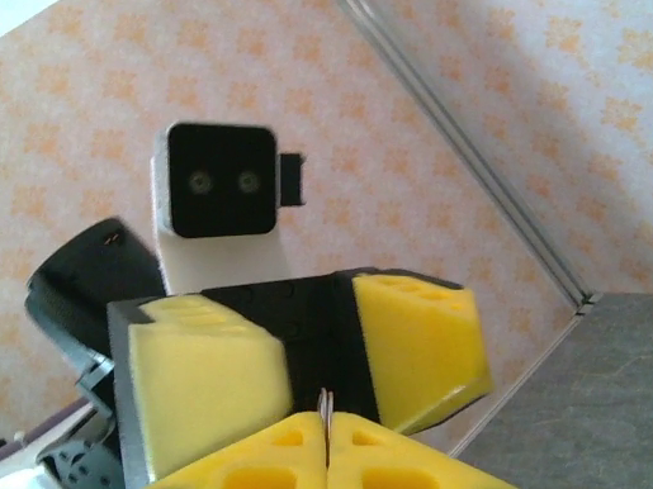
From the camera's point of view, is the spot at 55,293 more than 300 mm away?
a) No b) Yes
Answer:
a) No
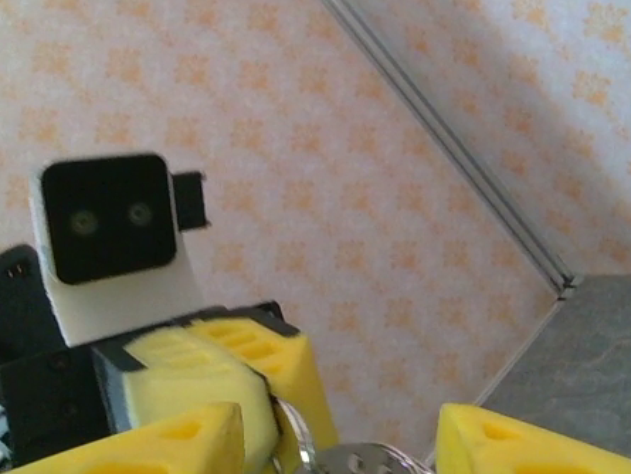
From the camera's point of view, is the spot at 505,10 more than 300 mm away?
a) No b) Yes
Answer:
b) Yes
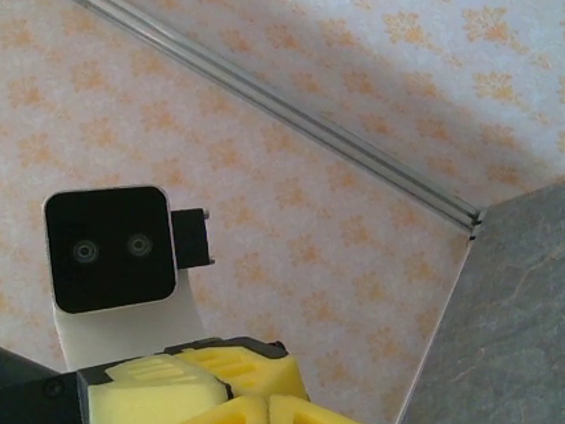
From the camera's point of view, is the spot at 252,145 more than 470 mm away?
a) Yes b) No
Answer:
a) Yes
